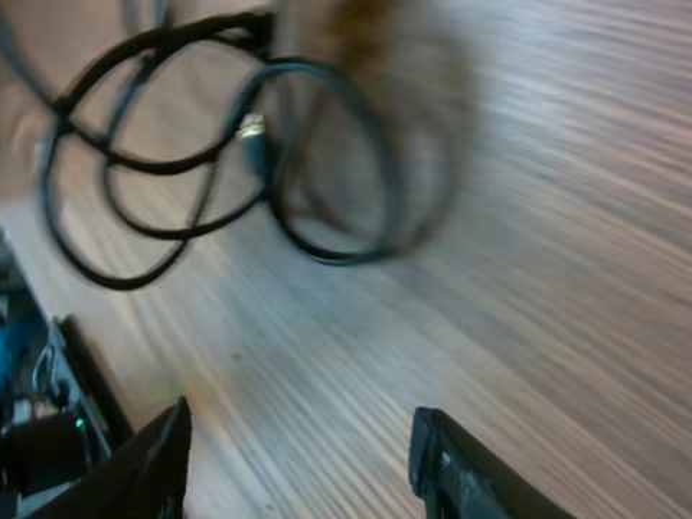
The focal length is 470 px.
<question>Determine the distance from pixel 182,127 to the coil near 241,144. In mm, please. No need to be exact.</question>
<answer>Straight line: 70 mm.</answer>
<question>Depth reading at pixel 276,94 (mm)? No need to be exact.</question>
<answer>251 mm.</answer>
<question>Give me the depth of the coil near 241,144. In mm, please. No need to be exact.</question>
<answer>It's roughly 274 mm from the lens.</answer>
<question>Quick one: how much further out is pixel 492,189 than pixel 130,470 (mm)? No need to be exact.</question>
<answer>That's about 114 mm.</answer>
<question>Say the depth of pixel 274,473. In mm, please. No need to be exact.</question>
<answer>273 mm, roughly.</answer>
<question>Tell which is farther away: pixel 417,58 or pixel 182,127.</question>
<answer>Pixel 182,127 is the farther one.</answer>
